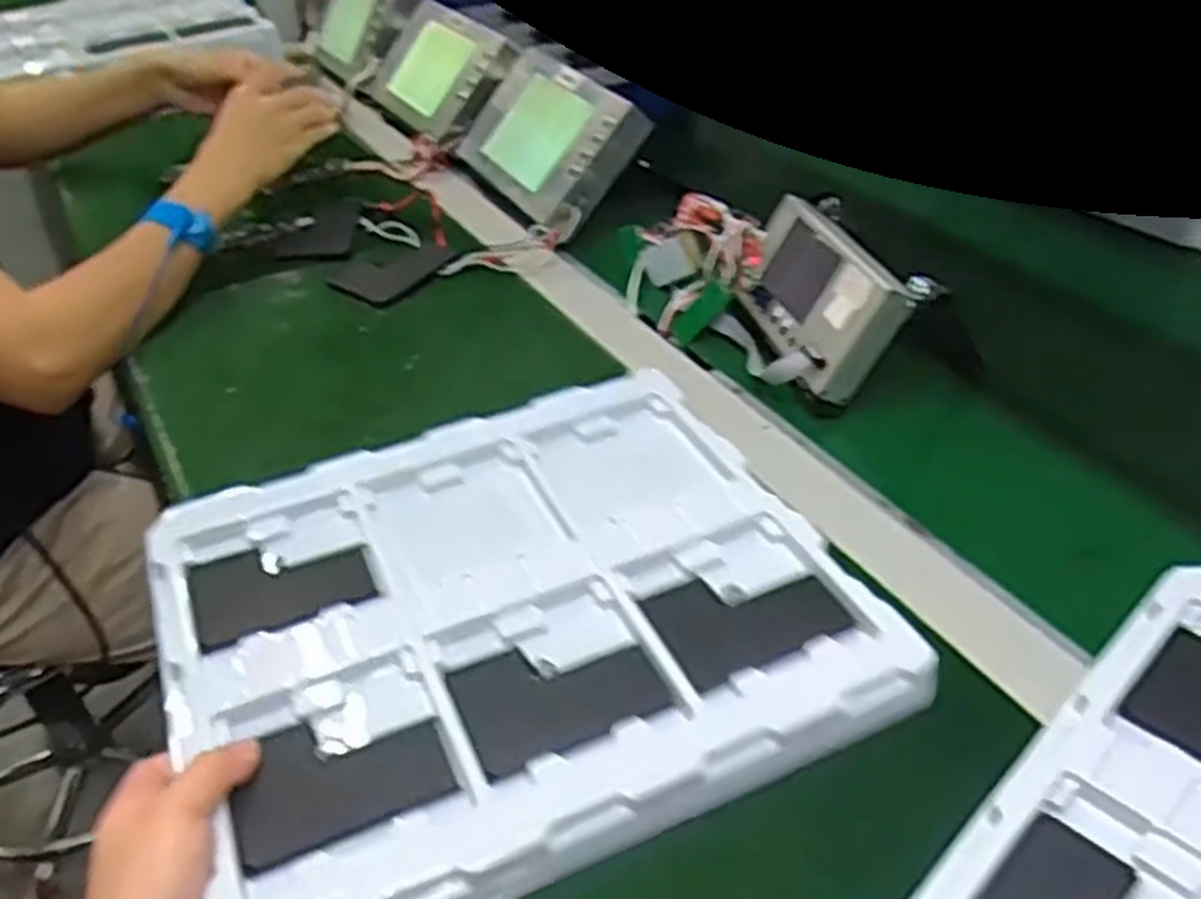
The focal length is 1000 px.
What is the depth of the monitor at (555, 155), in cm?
87.5
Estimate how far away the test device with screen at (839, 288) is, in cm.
66.8
